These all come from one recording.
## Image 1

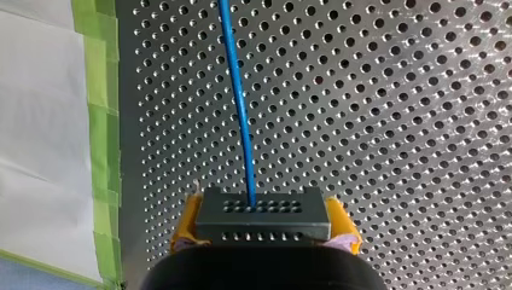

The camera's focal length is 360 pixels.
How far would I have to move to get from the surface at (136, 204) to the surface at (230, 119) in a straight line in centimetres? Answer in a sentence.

The segment joining the surface at (136, 204) and the surface at (230, 119) has a length of 20.4 centimeters.

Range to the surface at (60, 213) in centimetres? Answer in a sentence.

The camera is separated from the surface at (60, 213) by 56.2 centimeters.

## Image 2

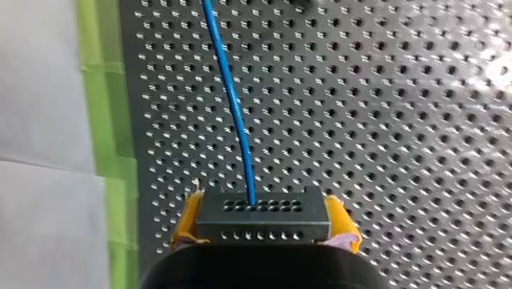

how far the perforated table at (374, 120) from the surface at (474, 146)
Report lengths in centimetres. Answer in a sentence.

From the perforated table at (374, 120) to the surface at (474, 146) it is 8.9 centimeters.

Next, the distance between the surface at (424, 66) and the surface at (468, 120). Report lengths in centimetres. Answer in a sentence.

The distance separating the surface at (424, 66) and the surface at (468, 120) is roughly 6.1 centimeters.

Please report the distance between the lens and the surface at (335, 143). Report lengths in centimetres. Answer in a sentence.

Looking through the camera, the surface at (335, 143) is about 35.4 centimeters away.

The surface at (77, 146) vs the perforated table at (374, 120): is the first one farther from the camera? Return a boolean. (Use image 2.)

true

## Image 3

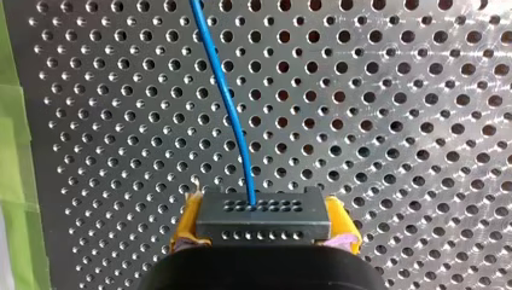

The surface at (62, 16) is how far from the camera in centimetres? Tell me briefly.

The surface at (62, 16) sits 27.1 centimeters from the camera.

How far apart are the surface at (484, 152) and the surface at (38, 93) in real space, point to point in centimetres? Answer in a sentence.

Taking depth into account, the surface at (484, 152) and the surface at (38, 93) are 34.2 centimeters apart.

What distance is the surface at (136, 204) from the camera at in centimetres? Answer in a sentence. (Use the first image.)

The image puts the surface at (136, 204) at a depth of 50.6 centimeters.

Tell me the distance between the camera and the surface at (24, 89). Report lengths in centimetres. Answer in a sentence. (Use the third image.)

By my estimate, the surface at (24, 89) is 29.6 centimeters from the camera.

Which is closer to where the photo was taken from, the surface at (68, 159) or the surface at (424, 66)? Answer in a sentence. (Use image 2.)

Comparing the surface at (68, 159) with the surface at (424, 66), the nearer to the camera is the surface at (424, 66).

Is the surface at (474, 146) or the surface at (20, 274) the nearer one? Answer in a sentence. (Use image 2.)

Of the surface at (474, 146) and the surface at (20, 274), the lower depth value goes to the surface at (474, 146).

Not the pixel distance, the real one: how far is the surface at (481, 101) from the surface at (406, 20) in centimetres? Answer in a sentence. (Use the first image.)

As the crow flies, the surface at (481, 101) to the surface at (406, 20) is 10.2 centimeters.

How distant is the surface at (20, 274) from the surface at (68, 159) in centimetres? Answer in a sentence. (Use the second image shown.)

The vector from the surface at (68, 159) to the surface at (20, 274) has a length of 21.4 centimeters.

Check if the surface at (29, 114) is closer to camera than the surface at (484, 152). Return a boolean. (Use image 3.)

false

